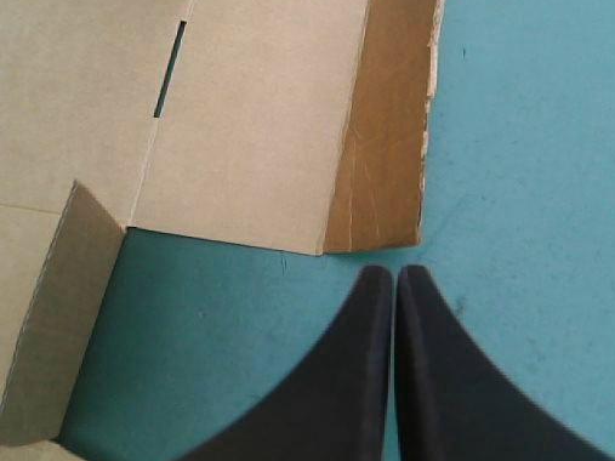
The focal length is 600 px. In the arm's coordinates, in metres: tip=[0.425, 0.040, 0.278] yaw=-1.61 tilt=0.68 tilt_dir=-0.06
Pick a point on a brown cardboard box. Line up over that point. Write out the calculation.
Brown cardboard box: pixel (284, 143)
Spot straight below the gripper: (380, 333)
Error right in the picture ≈ -0.056 m
Error up in the picture ≈ 0.101 m
Picture right, in the arm's axes = (cos(yaw), sin(yaw)) = (cos(-1.61), sin(-1.61)) = (-0.039, -0.999)
Picture up, in the arm's axes = (-sin(yaw), cos(yaw)) = (0.999, -0.039)
Move = error right * picture right + error up * picture up = -0.056 * (-0.039, -0.999) + 0.101 * (0.999, -0.039) = (0.103, 0.052) m
Target = tip + move = (0.425, 0.040) + (0.103, 0.052) = (0.528, 0.092) m
Distance to move = sqrt(0.103^2 + 0.052^2) = 0.115 m
Lined up already (within 0.02 m)? 0.115 >= 0.02, so no
